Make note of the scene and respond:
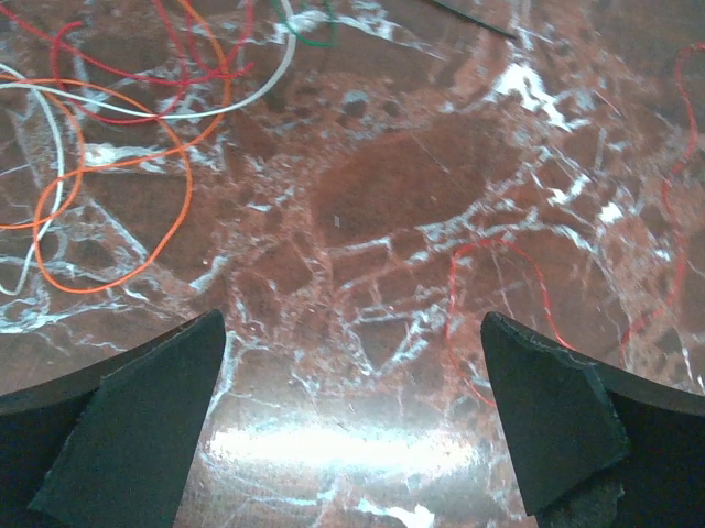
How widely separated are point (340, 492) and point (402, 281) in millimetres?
160

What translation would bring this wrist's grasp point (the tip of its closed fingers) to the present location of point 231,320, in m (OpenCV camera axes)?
(-0.076, 0.019, 0.139)

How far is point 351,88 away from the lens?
0.30 meters

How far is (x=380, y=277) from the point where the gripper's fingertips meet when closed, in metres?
0.16

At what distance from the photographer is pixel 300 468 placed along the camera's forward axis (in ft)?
0.99

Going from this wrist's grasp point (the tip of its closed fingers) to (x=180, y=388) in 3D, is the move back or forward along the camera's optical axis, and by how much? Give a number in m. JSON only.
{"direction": "back", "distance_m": 0.036}

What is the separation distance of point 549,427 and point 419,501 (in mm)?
265

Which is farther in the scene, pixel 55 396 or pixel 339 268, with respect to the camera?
pixel 339 268

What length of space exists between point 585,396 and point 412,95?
274 mm

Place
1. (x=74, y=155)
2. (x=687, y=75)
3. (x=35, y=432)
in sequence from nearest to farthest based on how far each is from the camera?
(x=35, y=432) < (x=74, y=155) < (x=687, y=75)

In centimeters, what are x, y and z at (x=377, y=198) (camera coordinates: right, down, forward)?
(1.7, -4.8, 30.9)

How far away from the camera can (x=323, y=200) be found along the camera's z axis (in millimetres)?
300

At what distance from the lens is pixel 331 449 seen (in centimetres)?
30.8

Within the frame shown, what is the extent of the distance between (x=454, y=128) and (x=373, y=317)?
0.15m

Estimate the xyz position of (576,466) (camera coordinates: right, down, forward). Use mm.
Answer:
(46, 42, 88)

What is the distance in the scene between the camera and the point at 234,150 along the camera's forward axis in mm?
286

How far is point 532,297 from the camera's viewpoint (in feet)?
1.12

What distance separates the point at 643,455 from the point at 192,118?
28.9 centimetres

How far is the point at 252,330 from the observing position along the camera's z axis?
29.2 centimetres

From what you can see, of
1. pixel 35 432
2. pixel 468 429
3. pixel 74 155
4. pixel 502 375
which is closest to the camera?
pixel 35 432

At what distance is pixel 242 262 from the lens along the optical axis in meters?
0.29

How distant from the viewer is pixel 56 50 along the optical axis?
25.9cm

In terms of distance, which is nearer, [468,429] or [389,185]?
[389,185]

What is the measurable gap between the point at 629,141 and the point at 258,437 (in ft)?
1.24

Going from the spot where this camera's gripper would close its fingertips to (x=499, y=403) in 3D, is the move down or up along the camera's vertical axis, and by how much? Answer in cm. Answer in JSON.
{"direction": "down", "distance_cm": 2.6}

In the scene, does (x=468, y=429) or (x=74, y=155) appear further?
(x=468, y=429)

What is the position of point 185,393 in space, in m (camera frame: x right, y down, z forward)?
(-0.046, 0.035, 0.117)
